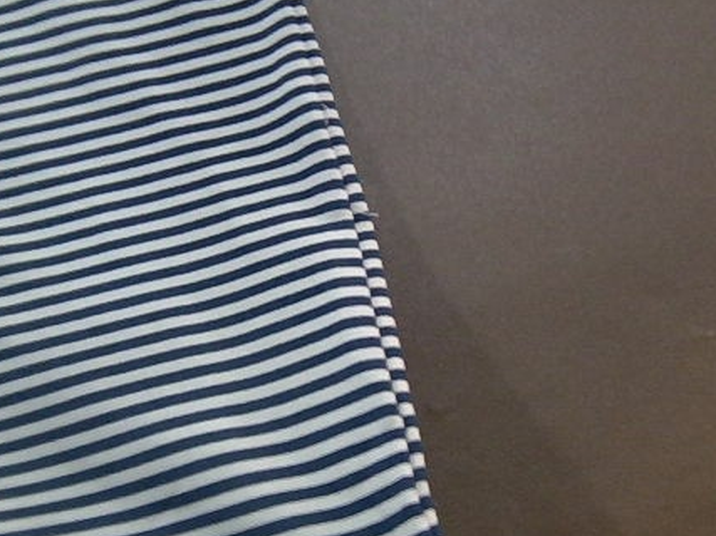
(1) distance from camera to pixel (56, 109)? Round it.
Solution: Roughly 0.24 metres.
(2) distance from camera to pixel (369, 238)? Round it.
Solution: Roughly 0.22 metres.
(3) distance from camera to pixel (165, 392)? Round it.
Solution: Roughly 0.21 metres.
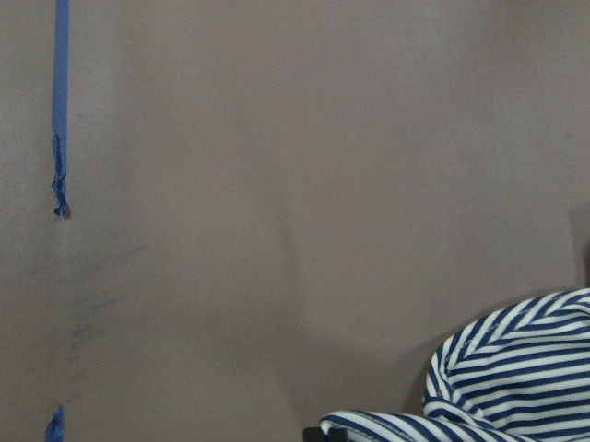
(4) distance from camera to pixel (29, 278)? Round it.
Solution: Roughly 0.24 metres.
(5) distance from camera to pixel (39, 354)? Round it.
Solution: Roughly 0.23 metres.
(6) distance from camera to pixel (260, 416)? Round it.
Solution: Roughly 0.21 metres.
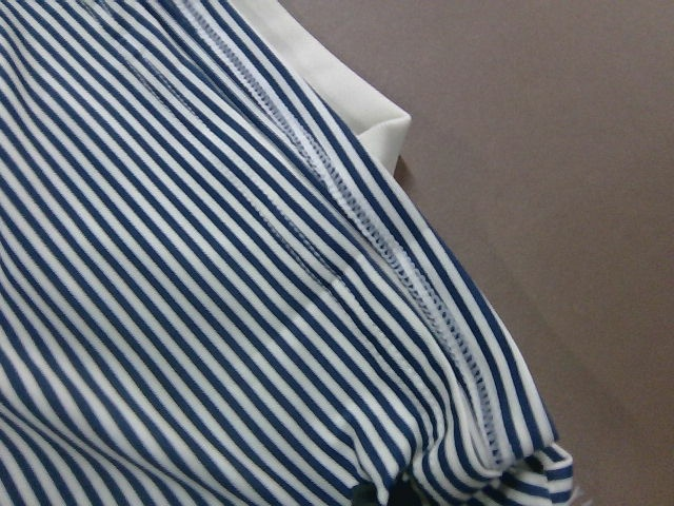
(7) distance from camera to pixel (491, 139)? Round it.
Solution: Roughly 0.20 metres.
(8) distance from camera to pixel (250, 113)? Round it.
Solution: Roughly 0.20 metres.
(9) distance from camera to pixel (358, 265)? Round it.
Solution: Roughly 0.17 metres.
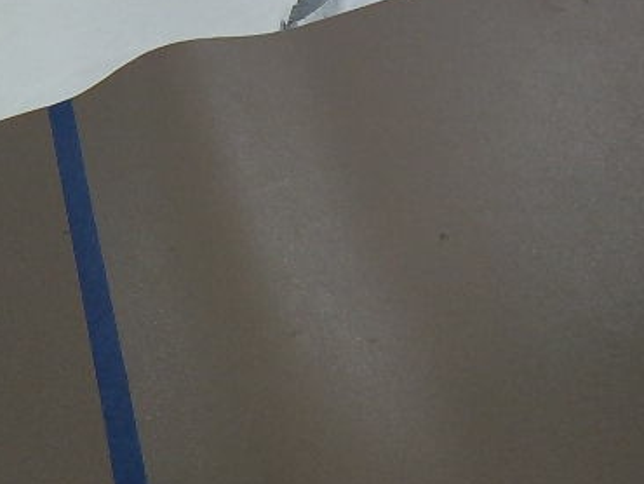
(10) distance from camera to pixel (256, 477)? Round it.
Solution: Roughly 0.25 metres.
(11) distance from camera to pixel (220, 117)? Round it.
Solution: Roughly 0.32 metres.
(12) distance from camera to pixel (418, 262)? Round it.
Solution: Roughly 0.28 metres.
